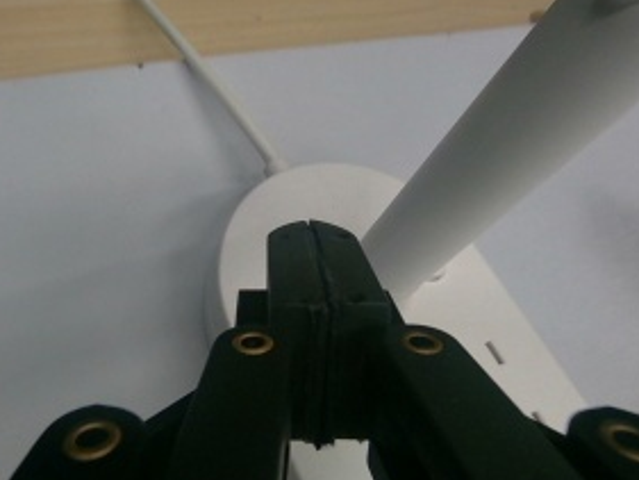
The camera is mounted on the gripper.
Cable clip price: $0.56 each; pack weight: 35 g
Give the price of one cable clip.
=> $0.56
Is the white tube near (530, 130) more than 40 mm from where the picture was taken?
=> Yes
Give me the range from the camera to the spot at pixel (314, 30). Answer in a sentence.
=> I'd say 313 mm.
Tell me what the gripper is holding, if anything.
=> nothing
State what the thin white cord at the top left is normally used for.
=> carrying electrical power
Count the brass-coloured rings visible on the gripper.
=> four
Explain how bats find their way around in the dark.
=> Most bats use echolocation, making calls and listening for the echoes.
Is the spot at pixel (599, 185) more remote from the camera than the spot at pixel (276, 219)?
=> Yes
